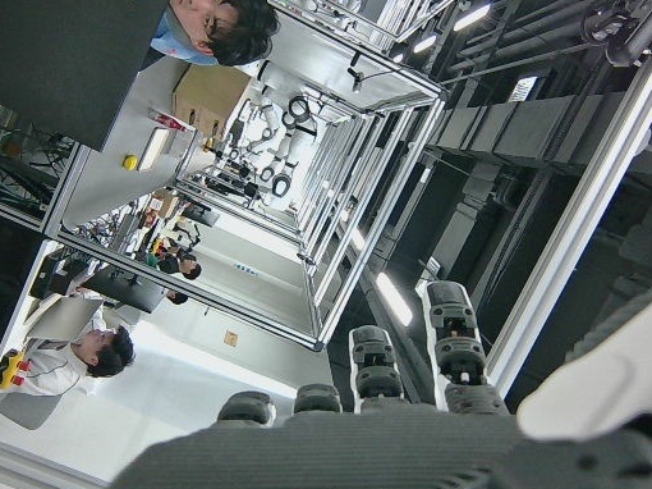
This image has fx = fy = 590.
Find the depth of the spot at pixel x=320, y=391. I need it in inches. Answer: around 7 in
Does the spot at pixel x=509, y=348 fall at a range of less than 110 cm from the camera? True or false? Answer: true
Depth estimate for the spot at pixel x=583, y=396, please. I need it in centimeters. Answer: around 8 cm
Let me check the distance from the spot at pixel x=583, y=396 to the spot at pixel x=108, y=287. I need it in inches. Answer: around 106 in
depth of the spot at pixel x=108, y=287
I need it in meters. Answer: around 2.59 m
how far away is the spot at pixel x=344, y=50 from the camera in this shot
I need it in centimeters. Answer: around 233 cm
